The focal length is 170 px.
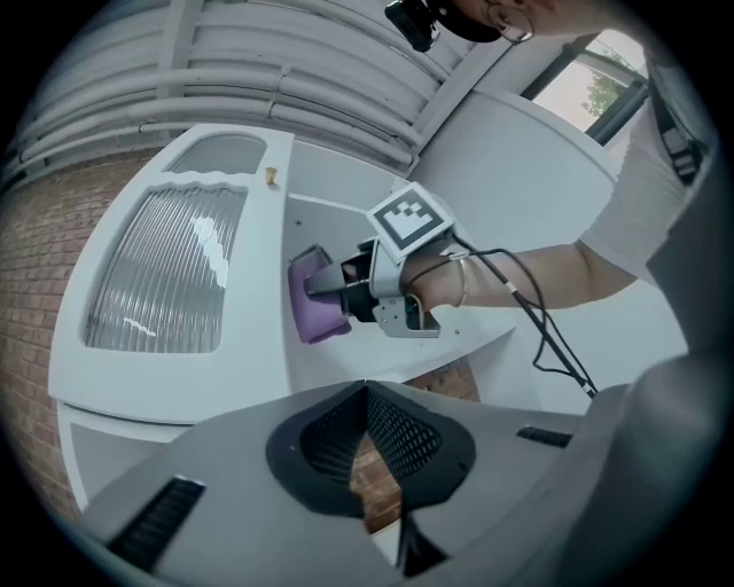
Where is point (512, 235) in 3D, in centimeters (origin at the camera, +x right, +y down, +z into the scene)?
(77.3, -30.7, 73.9)

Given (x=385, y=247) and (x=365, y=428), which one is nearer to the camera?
(x=365, y=428)

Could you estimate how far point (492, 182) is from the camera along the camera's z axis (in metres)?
0.79

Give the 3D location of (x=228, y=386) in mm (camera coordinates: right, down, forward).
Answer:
(-115, 79, 112)

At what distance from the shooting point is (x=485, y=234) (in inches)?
34.01

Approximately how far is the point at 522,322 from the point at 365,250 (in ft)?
2.10

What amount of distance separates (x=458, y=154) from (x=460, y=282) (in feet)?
4.48

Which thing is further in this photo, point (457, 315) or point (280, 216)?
point (457, 315)

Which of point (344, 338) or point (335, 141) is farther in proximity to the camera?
point (335, 141)

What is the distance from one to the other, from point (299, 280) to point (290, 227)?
0.531 feet

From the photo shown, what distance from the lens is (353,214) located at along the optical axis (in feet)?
1.14

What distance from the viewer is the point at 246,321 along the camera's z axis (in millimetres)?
143

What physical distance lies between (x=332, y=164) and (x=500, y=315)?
80.1 centimetres

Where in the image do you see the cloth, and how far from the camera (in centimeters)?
[313, 304], 22.7 centimeters

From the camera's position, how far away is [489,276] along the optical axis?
0.16 meters

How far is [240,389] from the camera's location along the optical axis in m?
0.12

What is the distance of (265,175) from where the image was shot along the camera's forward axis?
24.5 cm

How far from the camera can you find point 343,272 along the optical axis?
19.8 cm
